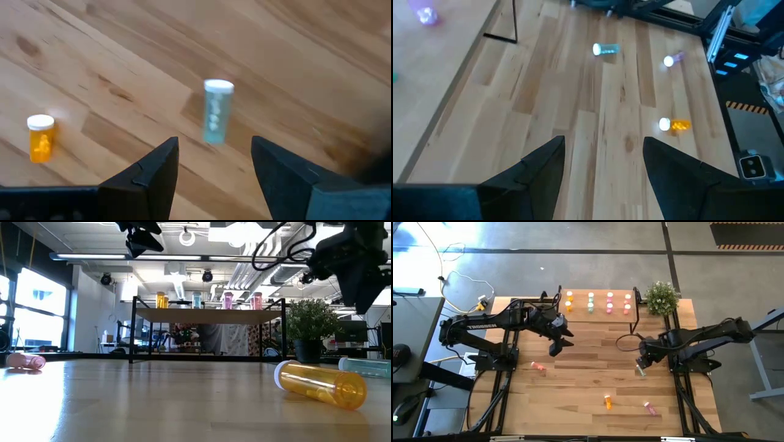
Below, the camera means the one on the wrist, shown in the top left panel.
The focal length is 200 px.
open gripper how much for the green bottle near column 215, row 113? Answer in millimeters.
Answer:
Just about 28 mm.
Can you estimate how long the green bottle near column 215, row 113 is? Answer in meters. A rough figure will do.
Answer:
0.08 m, roughly.
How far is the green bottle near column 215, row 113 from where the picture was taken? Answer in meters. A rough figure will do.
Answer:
Maybe 0.21 m.
